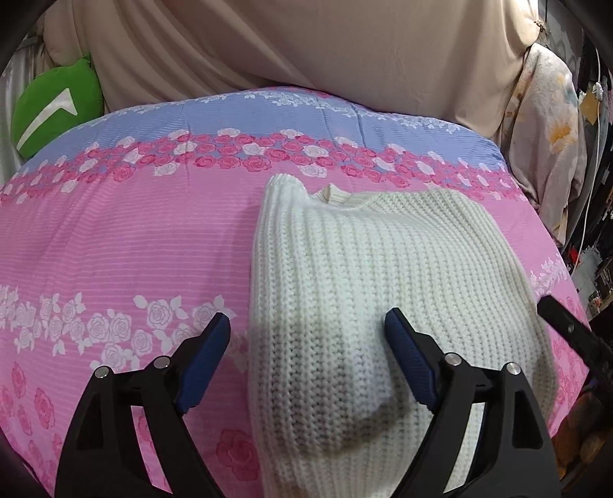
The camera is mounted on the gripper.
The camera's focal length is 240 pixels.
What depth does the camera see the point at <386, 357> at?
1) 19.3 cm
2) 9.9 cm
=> 2
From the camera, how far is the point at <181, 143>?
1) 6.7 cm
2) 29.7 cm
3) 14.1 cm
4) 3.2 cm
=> 2
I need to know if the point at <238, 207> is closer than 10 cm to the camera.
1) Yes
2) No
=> 2
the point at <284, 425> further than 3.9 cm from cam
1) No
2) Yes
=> 2
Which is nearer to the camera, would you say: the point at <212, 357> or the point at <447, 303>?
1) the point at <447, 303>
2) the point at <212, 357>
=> 2
